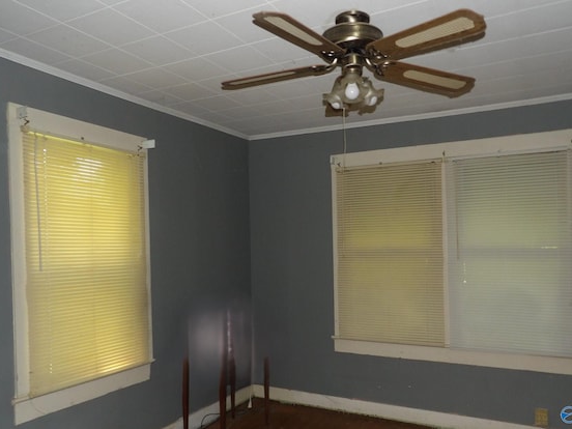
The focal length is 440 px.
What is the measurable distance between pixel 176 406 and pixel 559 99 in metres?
3.67

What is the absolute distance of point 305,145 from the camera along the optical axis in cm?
417

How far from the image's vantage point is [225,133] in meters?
4.10

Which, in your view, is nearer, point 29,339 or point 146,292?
point 29,339

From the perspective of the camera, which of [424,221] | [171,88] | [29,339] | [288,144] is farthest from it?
[288,144]

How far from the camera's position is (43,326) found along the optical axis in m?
2.50

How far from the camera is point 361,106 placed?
5.82ft

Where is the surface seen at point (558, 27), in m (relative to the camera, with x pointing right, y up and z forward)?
(1.32, 0.91, 2.13)

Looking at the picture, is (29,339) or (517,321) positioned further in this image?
(517,321)

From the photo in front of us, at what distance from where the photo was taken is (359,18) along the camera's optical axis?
5.40 feet

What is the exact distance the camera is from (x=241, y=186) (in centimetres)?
433

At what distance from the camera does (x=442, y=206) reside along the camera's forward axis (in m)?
3.54

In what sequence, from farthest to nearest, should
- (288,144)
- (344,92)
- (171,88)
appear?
1. (288,144)
2. (171,88)
3. (344,92)

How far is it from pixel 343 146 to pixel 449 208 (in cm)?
108

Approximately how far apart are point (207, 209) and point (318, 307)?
1.34 metres

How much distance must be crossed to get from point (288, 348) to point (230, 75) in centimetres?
261

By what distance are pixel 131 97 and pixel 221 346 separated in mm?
2163

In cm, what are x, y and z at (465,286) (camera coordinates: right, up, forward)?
(142, -57, 347)

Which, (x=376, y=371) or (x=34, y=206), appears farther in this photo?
(x=376, y=371)

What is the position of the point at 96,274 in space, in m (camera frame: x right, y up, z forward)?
(-1.20, -0.38, 2.83)

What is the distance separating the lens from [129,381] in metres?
3.01

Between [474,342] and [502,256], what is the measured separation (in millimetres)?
706

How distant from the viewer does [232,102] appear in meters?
3.27
